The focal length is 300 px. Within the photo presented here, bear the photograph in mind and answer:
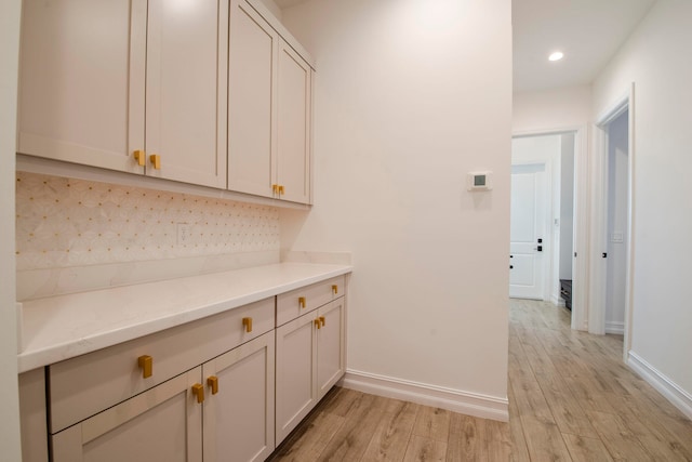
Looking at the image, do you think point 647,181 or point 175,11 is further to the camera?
point 647,181

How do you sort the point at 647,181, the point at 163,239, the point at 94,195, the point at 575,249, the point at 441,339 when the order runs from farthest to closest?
the point at 575,249 > the point at 647,181 > the point at 441,339 > the point at 163,239 > the point at 94,195

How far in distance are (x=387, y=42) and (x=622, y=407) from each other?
2.89 metres

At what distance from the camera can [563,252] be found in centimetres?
471

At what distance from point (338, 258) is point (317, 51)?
1577 millimetres

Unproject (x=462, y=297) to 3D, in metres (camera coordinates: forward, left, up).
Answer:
(1.91, -0.74, -0.42)

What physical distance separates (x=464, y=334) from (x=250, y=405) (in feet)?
4.38

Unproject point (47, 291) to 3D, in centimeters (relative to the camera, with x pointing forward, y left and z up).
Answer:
(107, 107, -22)

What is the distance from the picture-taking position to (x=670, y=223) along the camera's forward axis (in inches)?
80.7

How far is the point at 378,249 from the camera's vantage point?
6.91 feet

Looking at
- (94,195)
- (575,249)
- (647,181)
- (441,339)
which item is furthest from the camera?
(575,249)

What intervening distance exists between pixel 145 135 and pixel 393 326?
1759 mm

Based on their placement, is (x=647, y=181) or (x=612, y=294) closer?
(x=647, y=181)

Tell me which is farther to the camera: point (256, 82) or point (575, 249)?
point (575, 249)

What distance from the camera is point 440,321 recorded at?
1955 millimetres

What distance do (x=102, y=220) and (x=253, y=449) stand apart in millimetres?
1143

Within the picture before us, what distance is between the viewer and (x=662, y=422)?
5.85 ft

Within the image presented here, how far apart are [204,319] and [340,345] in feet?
4.13

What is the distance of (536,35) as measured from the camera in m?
2.68

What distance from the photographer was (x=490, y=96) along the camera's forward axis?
72.8 inches

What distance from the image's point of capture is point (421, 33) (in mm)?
2002

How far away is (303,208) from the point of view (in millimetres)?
2207

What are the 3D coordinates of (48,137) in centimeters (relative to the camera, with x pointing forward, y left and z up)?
(88, 88, 27)
